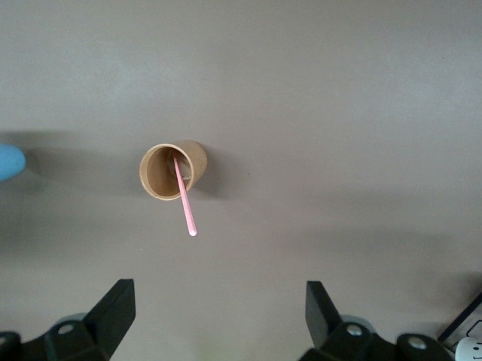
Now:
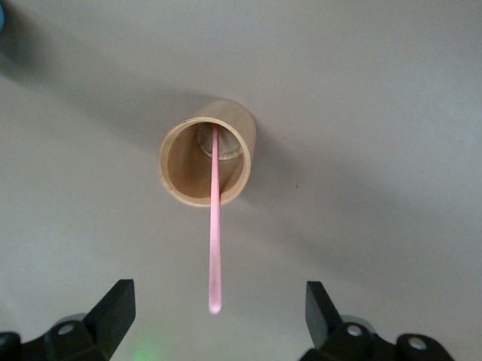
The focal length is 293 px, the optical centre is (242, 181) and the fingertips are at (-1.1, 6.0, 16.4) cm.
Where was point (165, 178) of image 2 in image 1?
[148, 188]
